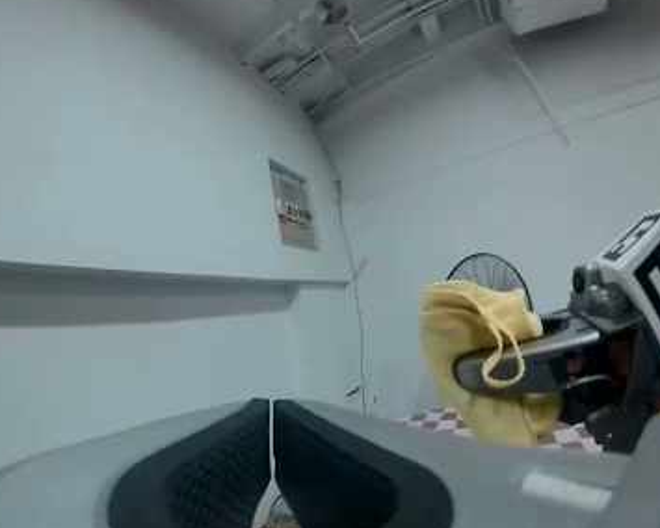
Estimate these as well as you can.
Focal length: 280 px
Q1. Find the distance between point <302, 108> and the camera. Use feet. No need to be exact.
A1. ~7 ft

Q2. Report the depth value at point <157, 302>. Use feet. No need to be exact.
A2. ~3 ft

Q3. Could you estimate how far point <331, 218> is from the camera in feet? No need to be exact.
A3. ~7 ft

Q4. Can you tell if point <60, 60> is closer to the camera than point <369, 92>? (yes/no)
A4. yes

